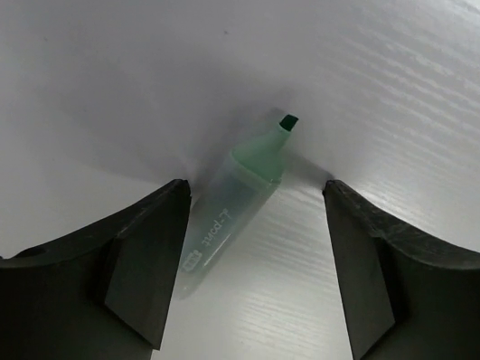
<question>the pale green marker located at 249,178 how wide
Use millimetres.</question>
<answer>22 mm.</answer>
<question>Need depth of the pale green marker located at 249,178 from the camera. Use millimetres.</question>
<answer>140 mm.</answer>
